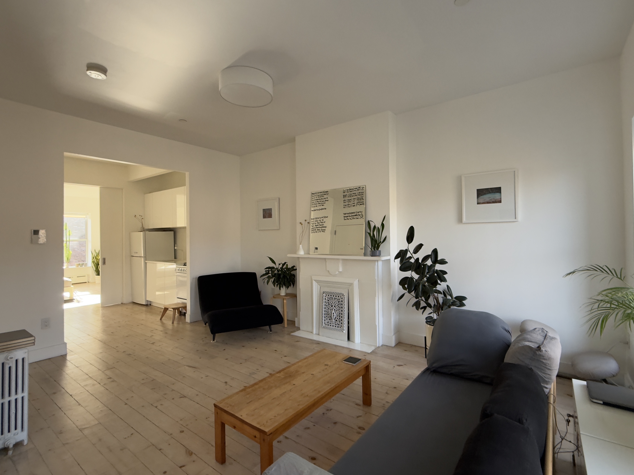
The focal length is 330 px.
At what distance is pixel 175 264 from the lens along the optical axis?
20.2 ft

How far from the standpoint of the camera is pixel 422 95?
11.4 feet

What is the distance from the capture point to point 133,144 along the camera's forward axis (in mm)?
4702

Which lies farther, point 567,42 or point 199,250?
point 199,250

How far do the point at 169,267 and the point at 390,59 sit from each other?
5.31 meters

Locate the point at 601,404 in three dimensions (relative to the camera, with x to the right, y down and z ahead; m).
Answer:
(1.43, 0.84, 1.57)

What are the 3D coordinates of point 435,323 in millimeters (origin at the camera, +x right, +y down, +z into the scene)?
(1034, 749, 2786)

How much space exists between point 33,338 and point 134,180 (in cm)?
528

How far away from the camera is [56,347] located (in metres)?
4.02

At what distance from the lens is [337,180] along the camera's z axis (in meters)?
4.35

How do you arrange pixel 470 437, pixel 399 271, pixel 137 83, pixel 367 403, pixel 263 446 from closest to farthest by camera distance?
1. pixel 470 437
2. pixel 263 446
3. pixel 367 403
4. pixel 137 83
5. pixel 399 271

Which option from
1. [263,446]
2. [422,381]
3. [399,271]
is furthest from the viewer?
[399,271]

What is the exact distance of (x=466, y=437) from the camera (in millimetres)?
1576

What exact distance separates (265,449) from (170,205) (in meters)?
5.58

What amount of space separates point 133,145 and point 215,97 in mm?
1892

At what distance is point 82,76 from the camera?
310 centimetres

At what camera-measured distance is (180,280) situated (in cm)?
604

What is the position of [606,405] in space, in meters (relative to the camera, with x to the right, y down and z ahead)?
(1.44, 0.84, 1.55)

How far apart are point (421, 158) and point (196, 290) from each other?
4041mm

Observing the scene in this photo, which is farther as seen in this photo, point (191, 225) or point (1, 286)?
point (191, 225)

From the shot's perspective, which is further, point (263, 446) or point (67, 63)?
point (67, 63)

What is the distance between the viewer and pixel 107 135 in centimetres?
445

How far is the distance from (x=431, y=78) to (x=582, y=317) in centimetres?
267
